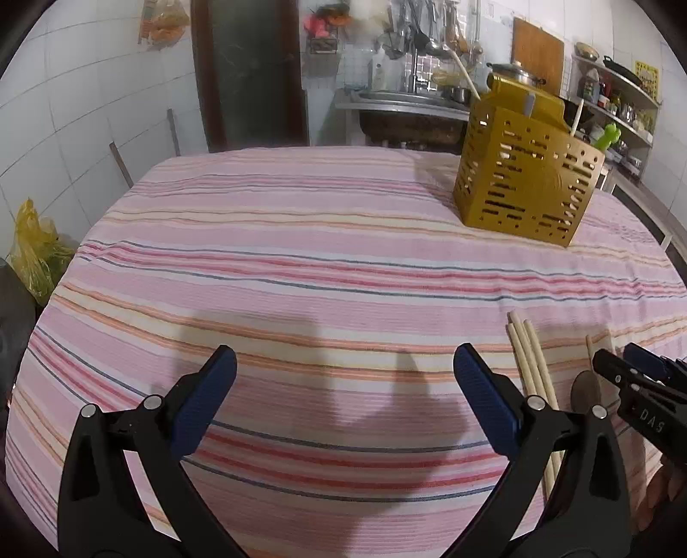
Going straight from the yellow slotted utensil holder at (528, 180) to the striped tablecloth at (300, 266) covers 229 mm.
Relative to the camera, the striped tablecloth at (300, 266) sits at a depth of 203 mm.
Of point (504, 350) and the yellow slotted utensil holder at (528, 180), the one with the larger depth is the yellow slotted utensil holder at (528, 180).
Of point (230, 384) and point (424, 389), the lower depth value goes to point (230, 384).
The direct distance between point (504, 350) and point (493, 367) works out to 17 mm.
The Euclidean distance from point (424, 389) to point (291, 138) measures 1580 mm.
Relative to the camera, point (291, 138) sits at a depth of 1412 mm.
